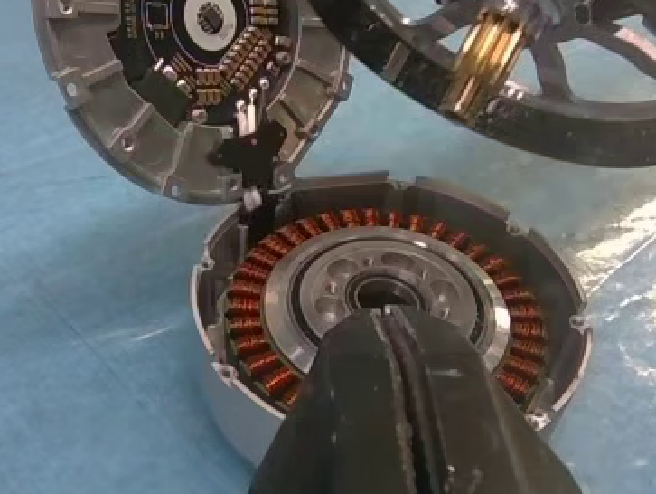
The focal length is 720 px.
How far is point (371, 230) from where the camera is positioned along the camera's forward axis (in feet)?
0.624

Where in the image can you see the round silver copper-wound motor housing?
[384, 303]

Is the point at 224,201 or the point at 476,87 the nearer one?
the point at 476,87

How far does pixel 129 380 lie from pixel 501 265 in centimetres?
10.2

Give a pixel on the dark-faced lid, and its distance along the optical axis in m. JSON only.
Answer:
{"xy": [187, 9], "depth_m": 0.179}

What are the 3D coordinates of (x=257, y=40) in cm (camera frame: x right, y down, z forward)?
(-1.9, -5.6, 19.4)

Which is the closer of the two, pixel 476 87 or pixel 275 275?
pixel 476 87

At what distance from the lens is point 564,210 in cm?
26.6

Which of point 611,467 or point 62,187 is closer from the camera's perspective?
point 611,467

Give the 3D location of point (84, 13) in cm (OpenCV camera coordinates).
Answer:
(-5.5, -5.2, 15.8)

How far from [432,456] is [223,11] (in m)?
0.149

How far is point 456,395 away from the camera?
73 millimetres

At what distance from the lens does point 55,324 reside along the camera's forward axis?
0.638 ft

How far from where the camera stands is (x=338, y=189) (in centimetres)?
20.0

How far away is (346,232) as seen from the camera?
19.1cm

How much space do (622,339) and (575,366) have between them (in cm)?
6.3

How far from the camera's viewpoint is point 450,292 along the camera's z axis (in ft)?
0.576

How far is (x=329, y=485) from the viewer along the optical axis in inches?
2.49
